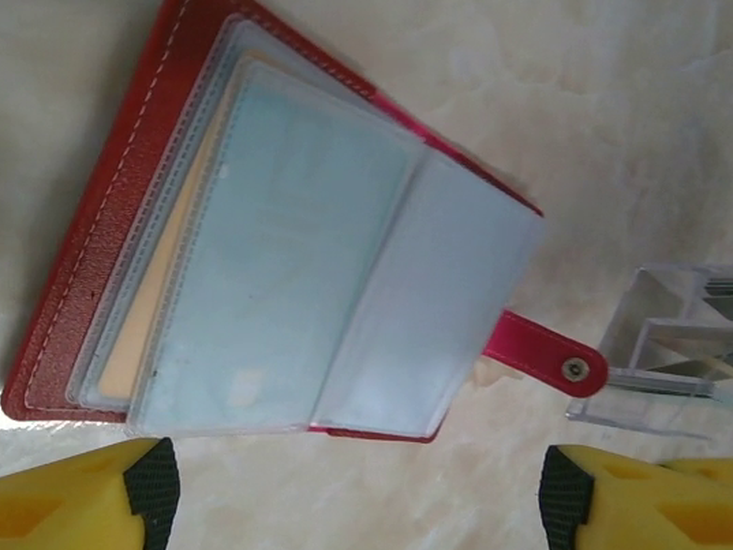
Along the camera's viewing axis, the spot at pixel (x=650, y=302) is 0.301 m out.
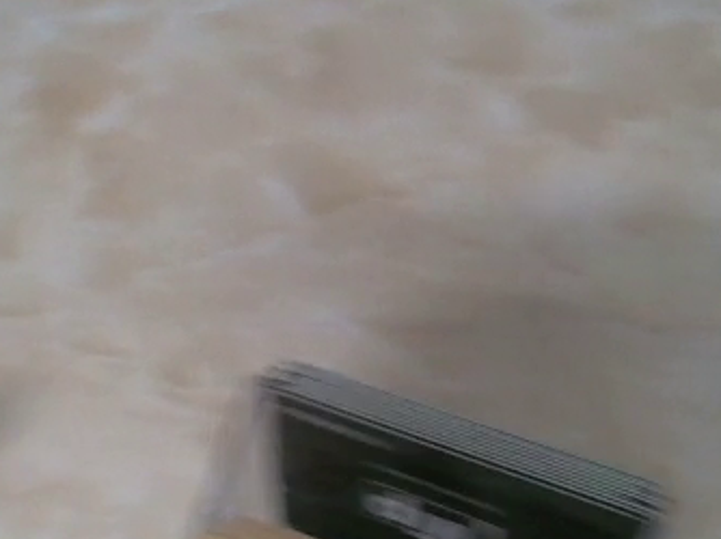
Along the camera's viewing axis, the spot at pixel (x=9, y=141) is 0.349 m out.
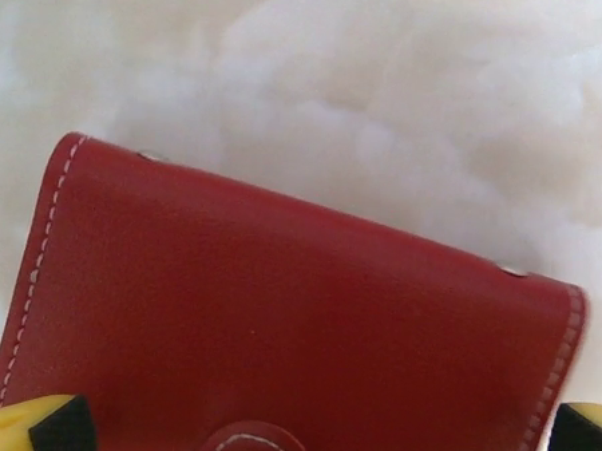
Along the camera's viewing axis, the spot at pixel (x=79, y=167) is 0.093 m out.
